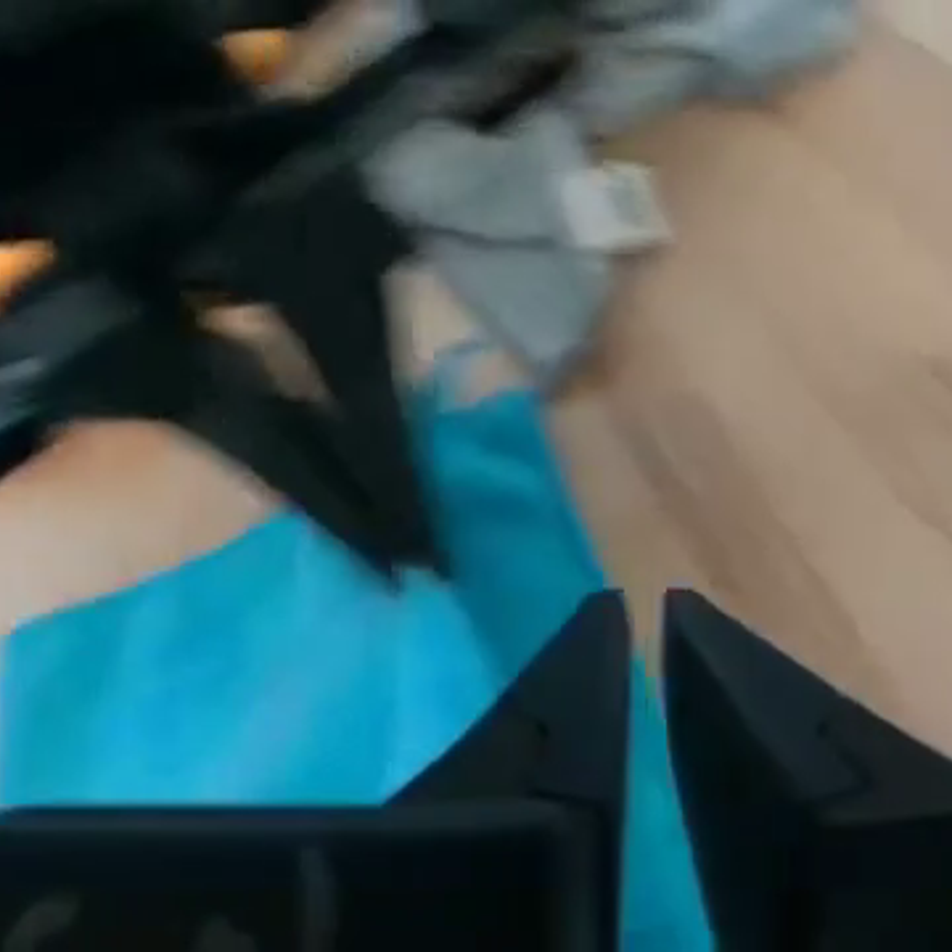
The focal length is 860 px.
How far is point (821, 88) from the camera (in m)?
0.272
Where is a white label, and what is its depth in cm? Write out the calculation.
Pixel: (609, 202)
Edge pixels: (566, 223), (656, 198)
Span in the image = √((656 - 566)² + (223 - 198)²) = 93 px
Physical span ≈ 3.0 cm
Depth = focal length × physical span / span in the image = 860 × 3.0 / 93 = 27.7 cm
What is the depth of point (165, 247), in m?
0.162
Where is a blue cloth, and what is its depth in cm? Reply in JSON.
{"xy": [263, 678], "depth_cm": 24.0}
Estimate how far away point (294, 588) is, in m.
0.252
